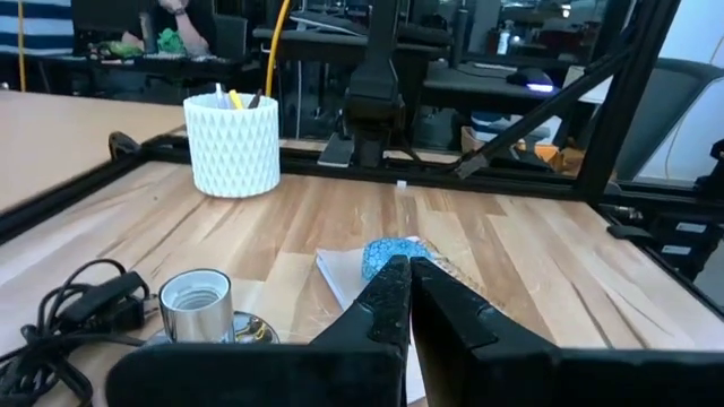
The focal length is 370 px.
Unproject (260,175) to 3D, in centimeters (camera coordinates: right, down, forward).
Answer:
(-14.3, -4.2, 50.0)

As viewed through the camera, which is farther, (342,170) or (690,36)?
(690,36)

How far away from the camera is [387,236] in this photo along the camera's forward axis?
1.465 feet

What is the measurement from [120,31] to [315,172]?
213.2 centimetres

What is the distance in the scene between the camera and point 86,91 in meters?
1.94

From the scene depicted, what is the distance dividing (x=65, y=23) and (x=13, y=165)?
6.160ft

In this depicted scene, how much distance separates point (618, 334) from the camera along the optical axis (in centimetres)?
32.4

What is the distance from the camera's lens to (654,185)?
64.3 centimetres

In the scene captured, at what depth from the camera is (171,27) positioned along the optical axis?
207.8 centimetres

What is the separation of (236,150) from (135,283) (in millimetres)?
221

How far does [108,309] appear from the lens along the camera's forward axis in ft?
0.88

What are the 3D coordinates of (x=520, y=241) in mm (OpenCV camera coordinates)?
(196, 44, 462)

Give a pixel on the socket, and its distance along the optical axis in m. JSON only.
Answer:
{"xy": [195, 305], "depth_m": 0.220}

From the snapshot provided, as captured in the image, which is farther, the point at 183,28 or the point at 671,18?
the point at 183,28

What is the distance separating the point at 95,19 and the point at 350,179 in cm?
225.2

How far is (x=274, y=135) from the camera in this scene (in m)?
0.50

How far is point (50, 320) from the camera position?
0.812 ft

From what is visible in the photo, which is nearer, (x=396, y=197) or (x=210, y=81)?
(x=396, y=197)

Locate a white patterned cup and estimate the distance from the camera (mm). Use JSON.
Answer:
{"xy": [232, 143], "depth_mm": 463}
